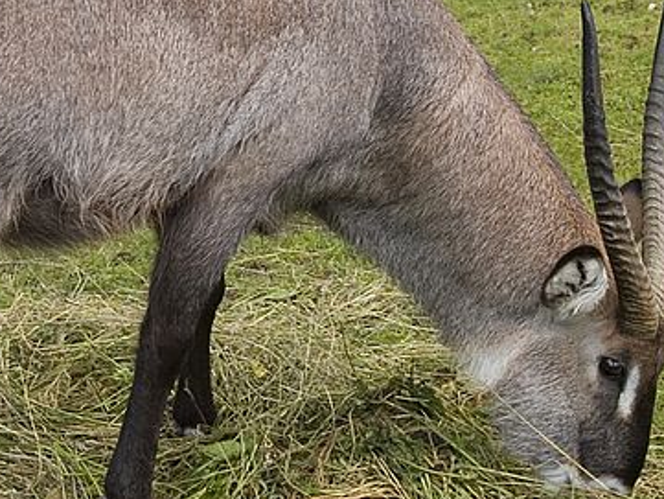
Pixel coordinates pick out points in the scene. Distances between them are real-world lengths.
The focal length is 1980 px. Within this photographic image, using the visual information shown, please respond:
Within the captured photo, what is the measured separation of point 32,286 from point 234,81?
1.99 metres

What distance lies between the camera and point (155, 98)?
4630mm

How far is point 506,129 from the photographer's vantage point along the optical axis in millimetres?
5220

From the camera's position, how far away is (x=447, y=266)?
5218mm

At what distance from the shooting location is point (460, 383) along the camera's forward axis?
18.9ft

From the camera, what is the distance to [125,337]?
6.03m

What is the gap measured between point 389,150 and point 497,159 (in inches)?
12.3

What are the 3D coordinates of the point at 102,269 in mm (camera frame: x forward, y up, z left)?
(6663, -69, 774)

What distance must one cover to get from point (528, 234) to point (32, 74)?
4.71 ft

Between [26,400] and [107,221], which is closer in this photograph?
[107,221]

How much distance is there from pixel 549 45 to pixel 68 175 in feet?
14.1

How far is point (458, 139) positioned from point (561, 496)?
99 centimetres

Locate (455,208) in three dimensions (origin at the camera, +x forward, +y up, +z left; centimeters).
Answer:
(515, 11, -32)

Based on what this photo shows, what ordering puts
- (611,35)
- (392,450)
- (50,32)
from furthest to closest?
(611,35) > (392,450) > (50,32)

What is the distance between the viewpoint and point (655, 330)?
509 cm

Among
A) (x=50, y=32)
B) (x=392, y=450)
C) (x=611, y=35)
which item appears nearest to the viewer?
(x=50, y=32)

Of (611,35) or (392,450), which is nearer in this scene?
(392,450)

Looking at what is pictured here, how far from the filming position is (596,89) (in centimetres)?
477

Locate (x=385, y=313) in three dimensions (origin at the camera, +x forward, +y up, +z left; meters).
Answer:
(6.29, -0.20, -0.17)

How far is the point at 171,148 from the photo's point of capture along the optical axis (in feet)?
15.3

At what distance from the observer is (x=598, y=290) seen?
5057 millimetres

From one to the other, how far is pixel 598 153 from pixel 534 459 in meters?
0.96

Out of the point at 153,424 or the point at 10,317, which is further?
the point at 10,317
